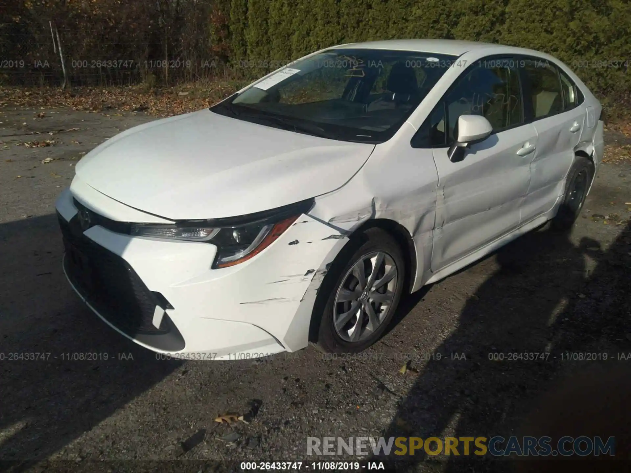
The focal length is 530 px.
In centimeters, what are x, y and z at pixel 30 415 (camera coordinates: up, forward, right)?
(-88, 262, -141)

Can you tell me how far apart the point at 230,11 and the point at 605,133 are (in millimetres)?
9371

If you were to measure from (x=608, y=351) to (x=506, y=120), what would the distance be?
1.70m

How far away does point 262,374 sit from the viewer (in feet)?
9.77

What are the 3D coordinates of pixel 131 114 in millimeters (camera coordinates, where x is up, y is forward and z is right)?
(2446, 10609, -3683)

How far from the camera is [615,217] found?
17.7 feet

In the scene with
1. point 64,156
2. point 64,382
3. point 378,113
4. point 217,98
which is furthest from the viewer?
point 217,98

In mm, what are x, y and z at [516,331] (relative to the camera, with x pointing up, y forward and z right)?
(-617, 3445, 1309)

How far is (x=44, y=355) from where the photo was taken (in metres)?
3.03

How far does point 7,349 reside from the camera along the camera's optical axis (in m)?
3.07

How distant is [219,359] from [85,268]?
2.90ft

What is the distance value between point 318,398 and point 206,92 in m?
10.8

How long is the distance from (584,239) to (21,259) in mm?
4809

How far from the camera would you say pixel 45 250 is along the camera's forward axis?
4.23m

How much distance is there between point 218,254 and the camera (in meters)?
2.46

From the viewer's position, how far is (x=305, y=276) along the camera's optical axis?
8.48 feet

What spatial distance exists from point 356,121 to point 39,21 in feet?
38.0

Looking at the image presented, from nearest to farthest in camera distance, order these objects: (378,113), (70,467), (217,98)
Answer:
(70,467) → (378,113) → (217,98)

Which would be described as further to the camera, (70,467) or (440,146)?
(440,146)

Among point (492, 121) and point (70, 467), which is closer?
point (70, 467)

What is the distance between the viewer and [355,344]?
3055 mm

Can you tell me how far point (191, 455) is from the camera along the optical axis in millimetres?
2418
